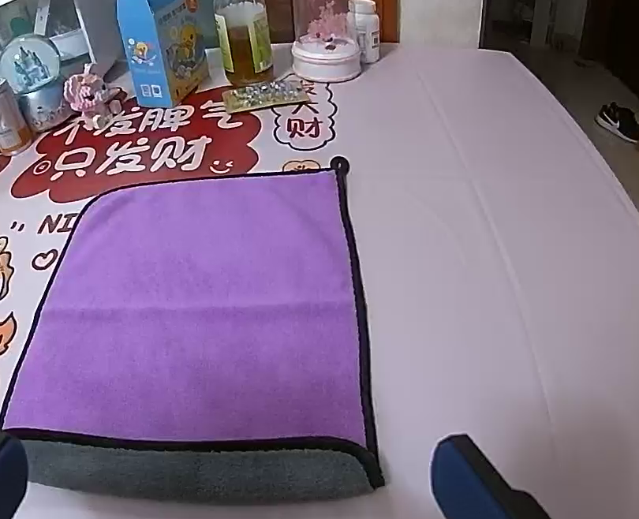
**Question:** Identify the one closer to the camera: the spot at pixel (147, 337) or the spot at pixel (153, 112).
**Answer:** the spot at pixel (147, 337)

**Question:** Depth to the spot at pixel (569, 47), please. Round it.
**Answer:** roughly 2.84 meters

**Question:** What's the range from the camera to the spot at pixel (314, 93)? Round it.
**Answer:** roughly 0.66 meters

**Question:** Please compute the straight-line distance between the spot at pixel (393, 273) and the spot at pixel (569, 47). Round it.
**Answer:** roughly 3.33 meters

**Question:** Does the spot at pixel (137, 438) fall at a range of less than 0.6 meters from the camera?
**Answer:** yes

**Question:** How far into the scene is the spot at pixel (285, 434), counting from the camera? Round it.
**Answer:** roughly 0.32 meters

